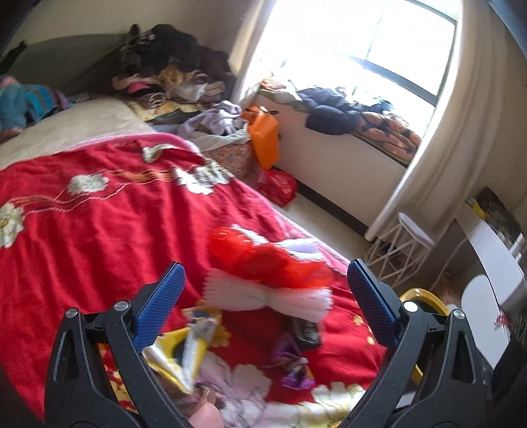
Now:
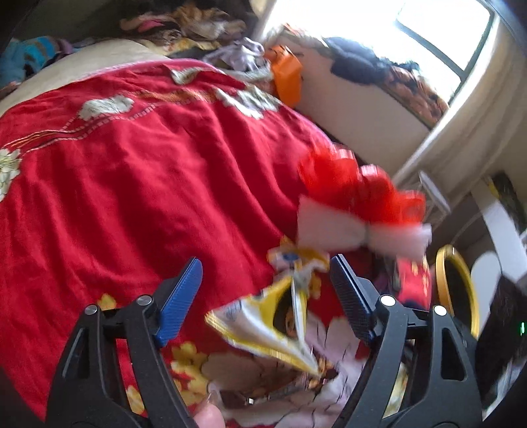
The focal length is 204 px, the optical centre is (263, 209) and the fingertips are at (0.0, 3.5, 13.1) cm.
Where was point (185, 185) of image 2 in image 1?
[133, 258]
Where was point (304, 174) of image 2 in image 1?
[211, 250]
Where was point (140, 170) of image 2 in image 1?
[105, 245]
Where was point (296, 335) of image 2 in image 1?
[185, 367]
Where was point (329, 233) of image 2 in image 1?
[230, 298]
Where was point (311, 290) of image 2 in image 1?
[219, 339]
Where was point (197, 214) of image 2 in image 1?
[137, 279]
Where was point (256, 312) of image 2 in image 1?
[158, 345]
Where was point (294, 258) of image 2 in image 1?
[199, 315]
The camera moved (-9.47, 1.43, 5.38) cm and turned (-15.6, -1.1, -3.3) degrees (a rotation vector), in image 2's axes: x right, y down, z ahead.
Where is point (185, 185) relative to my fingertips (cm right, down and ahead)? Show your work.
In image 1: (133, 258)
Lens distortion: too large to triangulate
Depth ≈ 17.6 cm
Right of the camera ≈ -7.1 cm
Down from the camera ≈ -2.2 cm
Offset = (right, down, depth) - fingertips = (-7.1, -2.2, 17.6) - (0.0, 3.5, 13.1) = (-7.1, -5.7, 4.5) cm
Between the fingers? no
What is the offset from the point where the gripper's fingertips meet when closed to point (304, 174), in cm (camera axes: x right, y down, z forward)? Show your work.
In image 1: (211, 250)
Lens distortion: small
Without the rotation = (211, 250) rotated by (15.6, 1.1, 3.3) degrees = (215, 191)
Shift in x = 215 - 304 = -89 px
Pixels from centre = 215 - 263 = -48 px
Depth = (focal length * move right - pixels from centre * move ahead) / shift = (204 * (-9.47) - (-48) * 5.38) / (-89) = (-1931.88 - (-258.24)) / (-89) = -1673.64 / (-89) = 18.8 cm
Right of the camera = (x - centre x) * depth / focal length = (304 - 263) * 18.8 / 204 = 3.8 cm
Down from the camera = (y - centre y) * depth / focal length = (174 - 209) * 18.8 / 204 = -3.2 cm
Offset = (right, down, depth) - fingertips = (3.8, -3.2, 18.8) - (0.0, 3.5, 13.1) = (3.8, -6.7, 5.7) cm
Between the fingers? no
